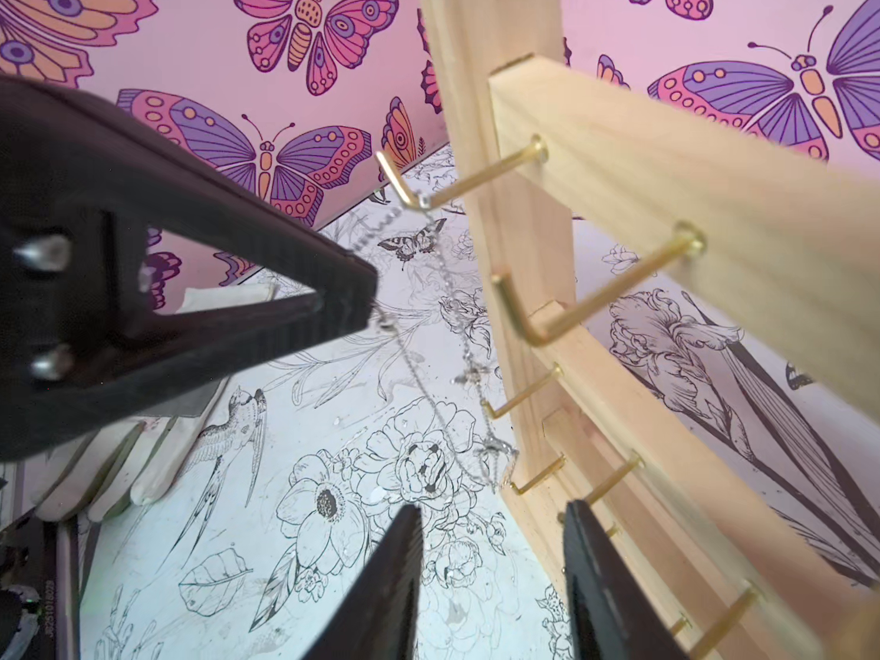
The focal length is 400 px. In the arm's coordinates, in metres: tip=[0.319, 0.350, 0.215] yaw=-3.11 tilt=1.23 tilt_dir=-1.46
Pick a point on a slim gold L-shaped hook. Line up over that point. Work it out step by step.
Slim gold L-shaped hook: at (466, 184)
Going straight down, the gripper lands at: (563, 633)
Offset right in the picture ~ 0.002 m
Offset up in the picture ~ 0.063 m
Picture right, in the arm's axes = (cos(yaw), sin(yaw)) = (cos(-3.11), sin(-3.11)) = (-1.000, -0.032)
Picture up, in the arm's axes = (-sin(yaw), cos(yaw)) = (0.032, -1.000)
Move = offset right * picture right + offset up * picture up = 0.002 * (-1.000, -0.032) + 0.063 * (0.032, -1.000) = (0.000, -0.063) m
New position = tip + move = (0.319, 0.350) + (0.000, -0.063) = (0.319, 0.287) m
Length of the move = sqrt(0.000**2 + (-0.063)**2) = 0.063 m
Lined up to begin with (within 0.02 m)? 0.063 >= 0.02, so no
